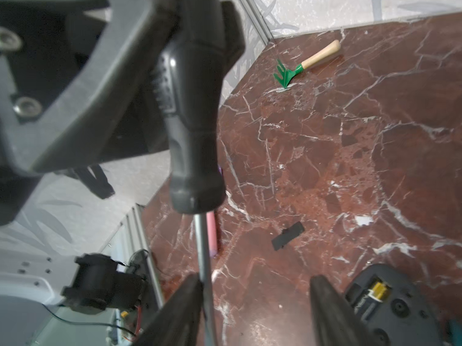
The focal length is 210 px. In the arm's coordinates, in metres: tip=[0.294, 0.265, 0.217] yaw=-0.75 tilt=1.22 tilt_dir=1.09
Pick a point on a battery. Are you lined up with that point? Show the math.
Battery: at (368, 300)
Where the gripper would land, going straight down: (363, 317)
Gap right in the image ≈ 0.019 m
Gap up in the image ≈ 0.009 m
Image right, in the arm's axes = (cos(yaw), sin(yaw)) = (cos(-0.75), sin(-0.75)) = (0.732, -0.682)
Image up, in the arm's axes = (-sin(yaw), cos(yaw)) = (0.682, 0.732)
Move = gap right × image right + gap up × image up = 0.019 × (0.732, -0.682) + 0.009 × (0.682, 0.732) = (0.020, -0.006) m
Goal = tip + move = (0.294, 0.265) + (0.020, -0.006) = (0.314, 0.259) m
Length of the move = √(0.020² + (-0.006)²) = 0.021 m
Lined up (within 0.02 m)? 0.021 ≥ 0.02, so no
